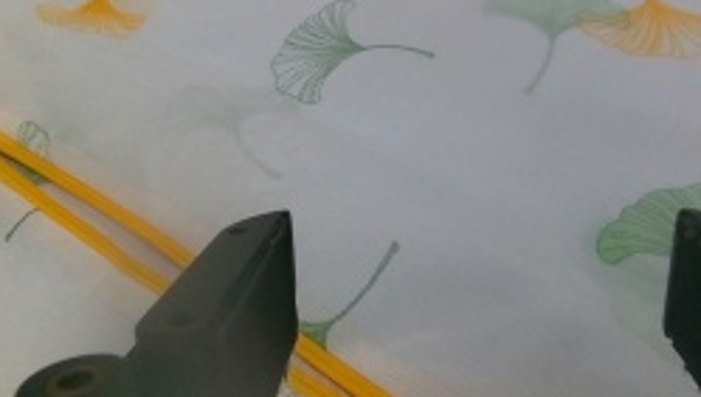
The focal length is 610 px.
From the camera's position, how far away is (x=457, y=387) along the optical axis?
0.514ft

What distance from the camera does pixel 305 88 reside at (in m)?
0.235

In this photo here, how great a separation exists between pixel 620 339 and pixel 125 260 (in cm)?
15.4

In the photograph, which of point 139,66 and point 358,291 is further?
point 139,66

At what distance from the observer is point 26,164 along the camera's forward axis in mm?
245

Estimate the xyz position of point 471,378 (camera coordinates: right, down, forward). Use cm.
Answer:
(3.2, 4.7, 15.7)

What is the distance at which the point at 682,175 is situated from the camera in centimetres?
17.4

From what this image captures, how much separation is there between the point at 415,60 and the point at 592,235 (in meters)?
0.097

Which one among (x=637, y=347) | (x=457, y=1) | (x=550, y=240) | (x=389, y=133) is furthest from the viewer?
(x=457, y=1)

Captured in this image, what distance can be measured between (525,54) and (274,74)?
96mm

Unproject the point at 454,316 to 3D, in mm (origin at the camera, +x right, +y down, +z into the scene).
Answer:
(29, 33, 168)

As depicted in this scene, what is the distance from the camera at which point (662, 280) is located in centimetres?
15.9

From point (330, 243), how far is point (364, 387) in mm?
48

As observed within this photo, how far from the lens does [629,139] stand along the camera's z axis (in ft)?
0.612

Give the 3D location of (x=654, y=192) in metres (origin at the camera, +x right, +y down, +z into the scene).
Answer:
(0.091, -0.002, 0.174)

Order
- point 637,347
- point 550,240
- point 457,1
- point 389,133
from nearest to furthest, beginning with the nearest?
point 637,347
point 550,240
point 389,133
point 457,1

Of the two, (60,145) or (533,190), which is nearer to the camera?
(533,190)

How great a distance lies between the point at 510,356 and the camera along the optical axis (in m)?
0.158

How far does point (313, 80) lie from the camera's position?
0.237 meters

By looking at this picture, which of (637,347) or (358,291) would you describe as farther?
(358,291)

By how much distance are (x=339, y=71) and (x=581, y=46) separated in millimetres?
90

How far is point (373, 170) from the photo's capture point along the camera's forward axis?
204 mm

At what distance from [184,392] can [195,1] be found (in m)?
0.243
